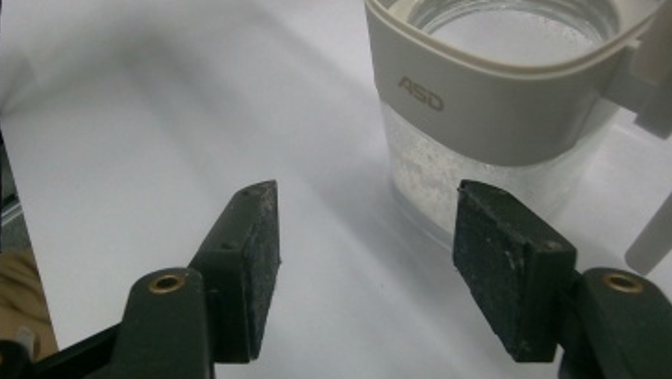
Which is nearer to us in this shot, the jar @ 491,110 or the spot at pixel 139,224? The jar @ 491,110, by the look of it.
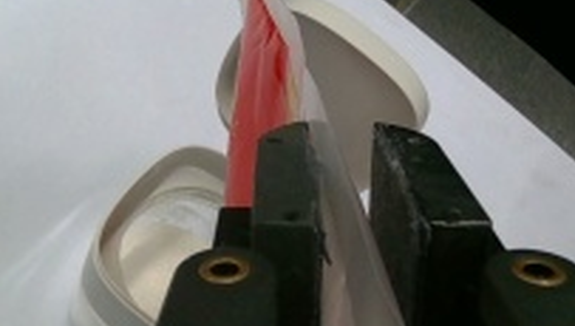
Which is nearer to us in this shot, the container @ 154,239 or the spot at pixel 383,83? The spot at pixel 383,83, by the look of it.
